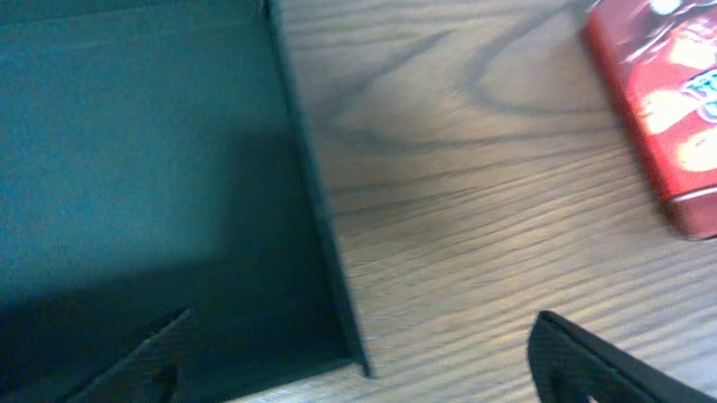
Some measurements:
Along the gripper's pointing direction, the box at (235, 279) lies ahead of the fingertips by 6.9 cm.
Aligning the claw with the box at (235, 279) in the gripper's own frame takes 6.0 cm to the left and 3.8 cm down.
